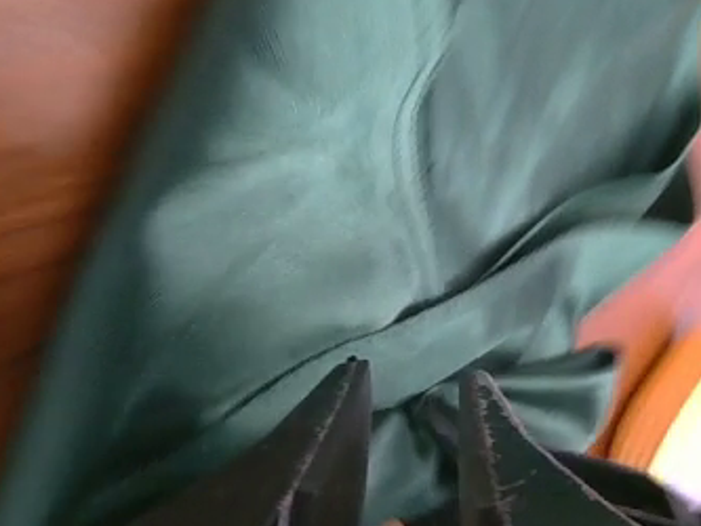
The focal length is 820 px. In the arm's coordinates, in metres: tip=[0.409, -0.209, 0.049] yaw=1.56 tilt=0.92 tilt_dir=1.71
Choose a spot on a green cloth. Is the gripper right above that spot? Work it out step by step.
Green cloth: at (417, 135)
Where the gripper would land: (269, 294)
Error right in the picture ≈ 0.048 m
Error up in the picture ≈ 0.013 m
Picture right, in the arm's axes = (cos(yaw), sin(yaw)) = (cos(1.56), sin(1.56)) = (0.011, 1.000)
Picture up, in the arm's axes = (-sin(yaw), cos(yaw)) = (-1.000, 0.011)
Move = error right × picture right + error up × picture up = 0.048 × (0.011, 1.000) + 0.013 × (-1.000, 0.011) = (-0.012, 0.048) m
Target = tip + move = (0.409, -0.209) + (-0.012, 0.048) = (0.397, -0.161) m
Distance to move = √((-0.012)² + 0.048²) = 0.049 m
Lined up (within 0.02 m)? 0.049 ≥ 0.02, so no
